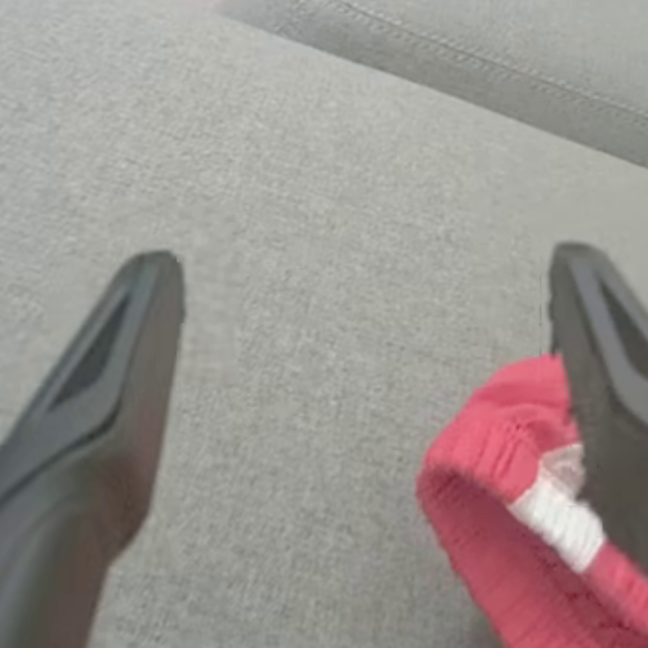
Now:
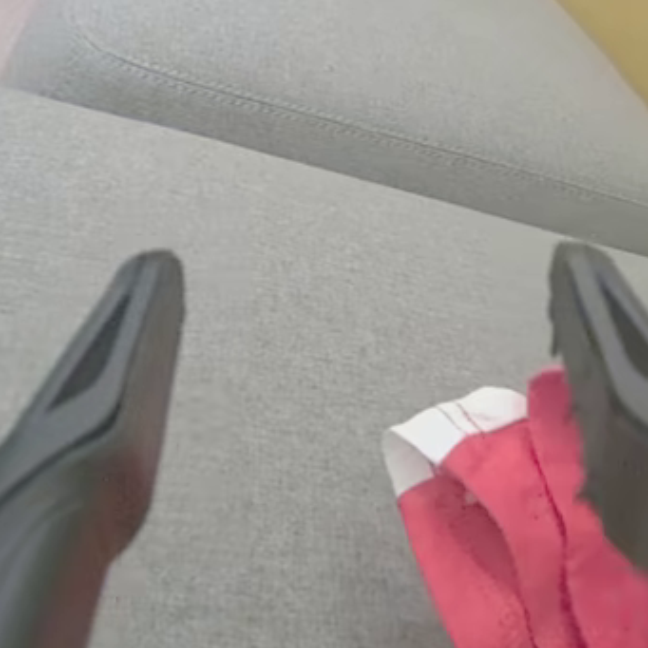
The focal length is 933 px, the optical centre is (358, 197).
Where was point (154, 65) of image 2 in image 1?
[380, 13]
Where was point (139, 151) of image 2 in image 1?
[385, 99]
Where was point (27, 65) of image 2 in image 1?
[253, 4]
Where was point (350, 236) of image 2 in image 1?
[596, 207]
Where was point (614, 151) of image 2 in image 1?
out of view
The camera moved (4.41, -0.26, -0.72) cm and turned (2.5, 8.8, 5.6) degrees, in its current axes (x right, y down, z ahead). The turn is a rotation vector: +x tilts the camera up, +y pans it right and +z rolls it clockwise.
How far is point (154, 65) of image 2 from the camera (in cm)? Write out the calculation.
Same point in image 1: (380, 13)
Lens distortion: small
With the camera's turn undone = (380, 13) rotated by (-2.5, -8.8, -5.6) degrees = (220, 59)
Disparity in x = 220 - 154 = 66 px
Pixels from centre = 220 - 358 = -138 px
Depth = (focal length * move right - pixels from centre * move ahead) / disparity = (933 * 4.41 - (-138) * (-0.72)) / 66 = (4114.53 - 99.36) / 66 = 4015.17 / 66 = 60.8 cm
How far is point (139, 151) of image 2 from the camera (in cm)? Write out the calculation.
Same point in image 1: (385, 99)
Lens distortion: small
With the camera's turn undone = (385, 99) rotated by (-2.5, -8.8, -5.6) degrees = (234, 144)
Disparity in x = 234 - 139 = 95 px
Pixels from centre = 234 - 358 = -124 px
Depth = (focal length * move right - pixels from centre * move ahead) / disparity = (933 * 4.41 - (-124) * (-0.72)) / 95 = (4114.53 - 89.28) / 95 = 4025.25 / 95 = 42.4 cm
